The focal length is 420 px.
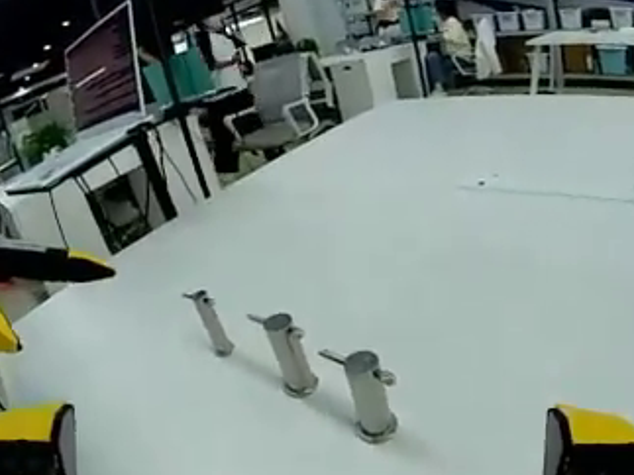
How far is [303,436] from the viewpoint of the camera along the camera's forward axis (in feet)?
0.834

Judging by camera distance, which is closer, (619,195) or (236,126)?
(619,195)

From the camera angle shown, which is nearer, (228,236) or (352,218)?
(352,218)

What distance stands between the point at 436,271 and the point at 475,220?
0.355ft

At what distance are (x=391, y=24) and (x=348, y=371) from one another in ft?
15.825

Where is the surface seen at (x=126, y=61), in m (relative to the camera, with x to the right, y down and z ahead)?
(-0.361, -0.338, 0.688)

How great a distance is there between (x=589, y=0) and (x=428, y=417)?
519.5 centimetres

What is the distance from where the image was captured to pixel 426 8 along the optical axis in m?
3.427

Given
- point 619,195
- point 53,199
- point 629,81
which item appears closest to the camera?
point 619,195

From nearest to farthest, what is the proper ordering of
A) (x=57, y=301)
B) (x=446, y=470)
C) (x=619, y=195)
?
(x=446, y=470)
(x=619, y=195)
(x=57, y=301)

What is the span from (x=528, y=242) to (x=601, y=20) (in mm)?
4898

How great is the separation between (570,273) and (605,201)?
16.4cm

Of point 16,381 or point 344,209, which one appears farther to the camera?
point 344,209

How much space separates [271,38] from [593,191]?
6.204 m

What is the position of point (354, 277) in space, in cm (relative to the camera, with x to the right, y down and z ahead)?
(3.7, 4.0, 41.4)

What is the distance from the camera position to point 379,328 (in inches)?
13.18

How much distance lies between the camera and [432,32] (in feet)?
11.522

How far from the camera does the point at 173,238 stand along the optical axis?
2.060ft

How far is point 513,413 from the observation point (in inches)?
8.89

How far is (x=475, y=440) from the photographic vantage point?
0.714 ft

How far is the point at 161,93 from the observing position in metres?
1.917

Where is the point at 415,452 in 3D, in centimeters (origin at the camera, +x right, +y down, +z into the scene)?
(6.1, 12.9, 22.3)

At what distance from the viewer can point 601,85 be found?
3731 millimetres
